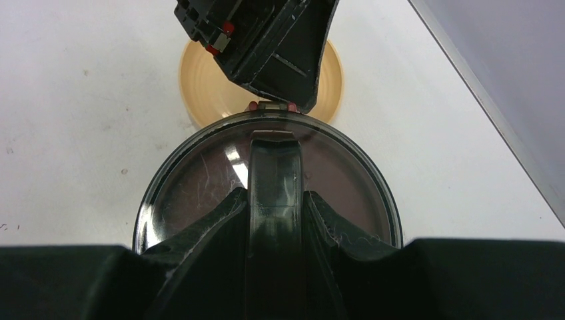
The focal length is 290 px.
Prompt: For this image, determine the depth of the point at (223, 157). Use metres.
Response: Its depth is about 0.165 m.

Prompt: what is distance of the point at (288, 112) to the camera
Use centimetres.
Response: Roughly 17.2 cm.

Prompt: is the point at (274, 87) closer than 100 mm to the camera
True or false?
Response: false

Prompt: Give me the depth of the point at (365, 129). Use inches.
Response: It's 14.8 in away.

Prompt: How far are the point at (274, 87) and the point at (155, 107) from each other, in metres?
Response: roughly 0.232 m

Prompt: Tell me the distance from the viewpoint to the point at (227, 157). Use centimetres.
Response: It's about 16.5 cm away.

